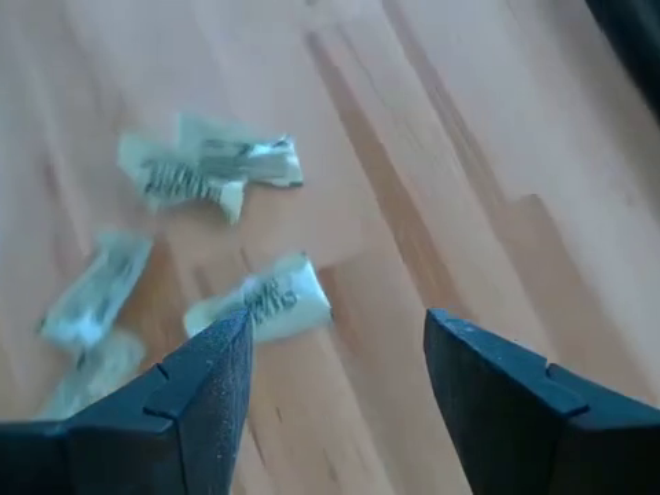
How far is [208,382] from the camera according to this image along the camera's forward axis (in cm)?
7.0

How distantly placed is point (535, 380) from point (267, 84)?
0.614 feet

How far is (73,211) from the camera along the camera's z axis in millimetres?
197

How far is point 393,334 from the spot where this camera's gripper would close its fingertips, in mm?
92

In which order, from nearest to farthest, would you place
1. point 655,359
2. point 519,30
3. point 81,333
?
point 81,333 < point 655,359 < point 519,30

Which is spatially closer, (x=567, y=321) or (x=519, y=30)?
(x=567, y=321)

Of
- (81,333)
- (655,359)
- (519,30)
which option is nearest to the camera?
(81,333)

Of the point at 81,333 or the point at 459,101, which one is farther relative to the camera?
the point at 459,101

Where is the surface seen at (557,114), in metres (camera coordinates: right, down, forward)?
(0.110, -0.064, 0.222)

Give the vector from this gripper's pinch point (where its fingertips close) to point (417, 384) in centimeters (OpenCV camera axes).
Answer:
(3.4, 3.9, 8.3)

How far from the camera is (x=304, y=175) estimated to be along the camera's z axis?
0.682 ft

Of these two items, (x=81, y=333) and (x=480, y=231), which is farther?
(x=480, y=231)

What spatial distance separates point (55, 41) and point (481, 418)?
0.25 metres

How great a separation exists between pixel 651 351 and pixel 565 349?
0.123ft

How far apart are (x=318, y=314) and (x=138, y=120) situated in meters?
0.13

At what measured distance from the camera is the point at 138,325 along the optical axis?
18.9 centimetres

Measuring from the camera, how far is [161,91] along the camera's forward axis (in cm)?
21.1

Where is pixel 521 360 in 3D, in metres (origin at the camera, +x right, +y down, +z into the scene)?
(0.033, 0.020, 0.079)

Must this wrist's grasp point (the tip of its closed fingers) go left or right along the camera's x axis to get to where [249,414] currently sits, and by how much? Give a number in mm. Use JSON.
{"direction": "left", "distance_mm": 37}

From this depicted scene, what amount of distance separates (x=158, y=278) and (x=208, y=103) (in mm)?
87

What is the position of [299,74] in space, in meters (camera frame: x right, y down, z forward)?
(-0.016, -0.085, 0.218)

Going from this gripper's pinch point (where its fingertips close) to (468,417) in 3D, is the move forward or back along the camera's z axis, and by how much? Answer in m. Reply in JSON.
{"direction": "back", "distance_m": 0.024}

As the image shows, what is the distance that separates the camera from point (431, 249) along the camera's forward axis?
20.5 cm

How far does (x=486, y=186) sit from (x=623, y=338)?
89 mm

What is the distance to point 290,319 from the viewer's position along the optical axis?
7.54 inches

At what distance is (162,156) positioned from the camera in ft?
0.61

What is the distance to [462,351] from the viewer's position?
8.6cm
